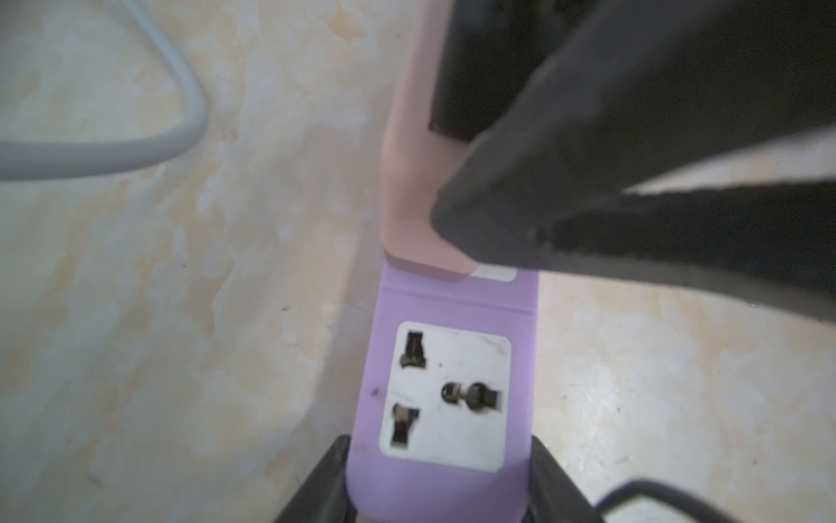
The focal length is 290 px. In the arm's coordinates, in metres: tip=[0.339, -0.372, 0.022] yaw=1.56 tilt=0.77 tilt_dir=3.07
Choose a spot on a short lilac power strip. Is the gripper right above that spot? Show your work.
Short lilac power strip: pixel (439, 454)
Going straight down, the gripper lands at: (423, 433)
Gap right in the picture ≈ 0.003 m
Gap up in the picture ≈ 0.001 m
Picture right, in the arm's axes = (cos(yaw), sin(yaw)) = (cos(1.56), sin(1.56)) = (0.011, 1.000)
Picture up, in the arm's axes = (-sin(yaw), cos(yaw)) = (-1.000, 0.011)
Move = gap right · picture right + gap up · picture up = 0.003 · (0.011, 1.000) + 0.001 · (-1.000, 0.011) = (-0.001, 0.003) m
Goal = tip + move = (0.339, -0.372) + (-0.001, 0.003) = (0.338, -0.369) m
Length of the move = √((-0.001)² + 0.003²) = 0.003 m
Lined up (within 0.02 m)? 0.003 < 0.02, so yes
